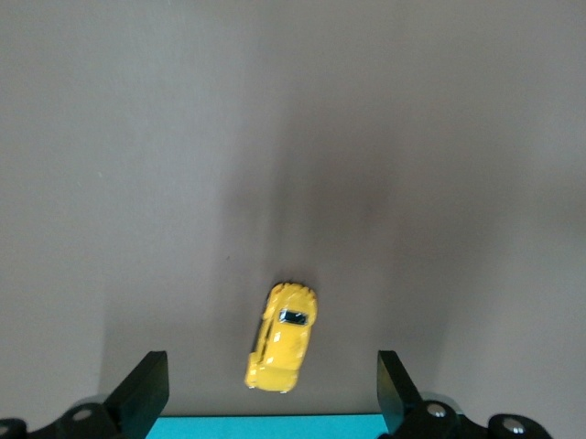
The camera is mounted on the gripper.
The depth of point x=318, y=247 is 32 cm.
distance from point x=318, y=247 to the car seen at x=283, y=336 is roughly 8 cm
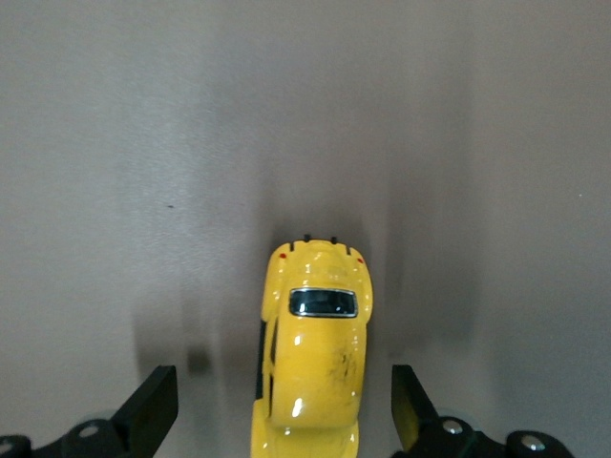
The depth of the yellow beetle car seen at x=313, y=358 is 13 cm.
distance from the yellow beetle car seen at x=313, y=358 to point x=414, y=434 is roughly 4 cm
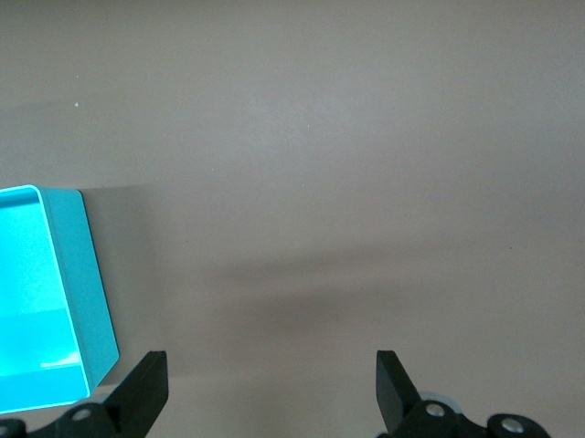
The depth of the bin seen at x=87, y=273 is 55 cm.
distance from point x=473, y=54 to the bin seen at x=87, y=273 is roughly 68 cm
